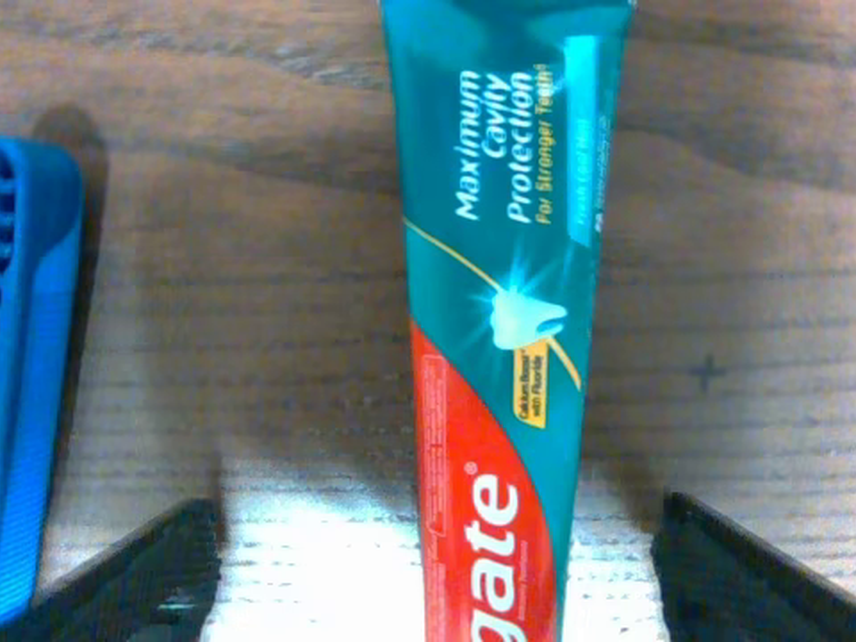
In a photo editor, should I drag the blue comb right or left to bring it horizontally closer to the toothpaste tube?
Right.

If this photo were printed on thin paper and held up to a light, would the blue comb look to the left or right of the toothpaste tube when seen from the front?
Left.

